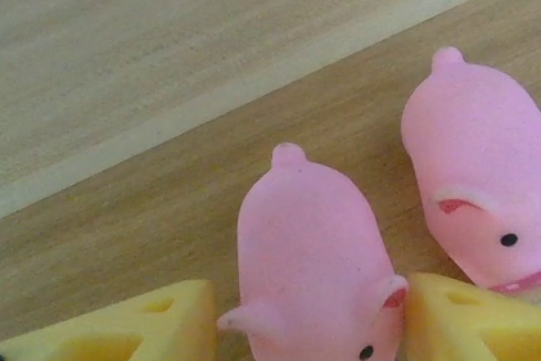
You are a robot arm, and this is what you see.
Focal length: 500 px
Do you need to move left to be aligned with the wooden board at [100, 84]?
Yes

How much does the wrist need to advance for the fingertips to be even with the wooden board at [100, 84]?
74 mm

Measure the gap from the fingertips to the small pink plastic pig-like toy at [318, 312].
10 mm

